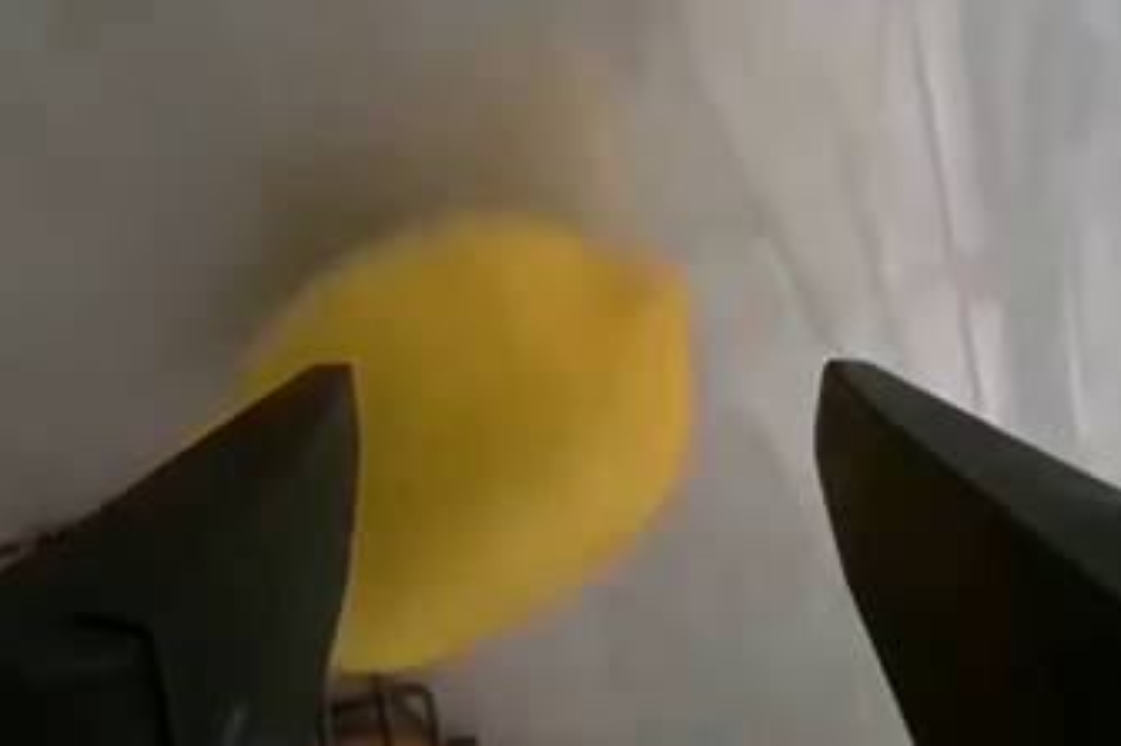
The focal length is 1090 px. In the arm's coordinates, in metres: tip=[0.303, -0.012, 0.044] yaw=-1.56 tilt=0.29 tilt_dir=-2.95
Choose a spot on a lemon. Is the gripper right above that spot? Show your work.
Lemon: pixel (483, 429)
Where the gripper would land: (551, 231)
Offset right in the picture ≈ -0.010 m
Offset up in the picture ≈ -0.015 m
Picture right, in the arm's axes = (cos(yaw), sin(yaw)) = (cos(-1.56), sin(-1.56)) = (0.011, -1.000)
Picture up, in the arm's axes = (-sin(yaw), cos(yaw)) = (1.000, 0.011)
Move = offset right × picture right + offset up × picture up = -0.010 × (0.011, -1.000) + (-0.015) × (1.000, 0.011) = (-0.015, 0.010) m
New position = tip + move = (0.303, -0.012) + (-0.015, 0.010) = (0.288, -0.002) m
Length of the move = √((-0.015)² + 0.010²) = 0.018 m
Lined up (within 0.02 m)? 0.018 < 0.02, so yes
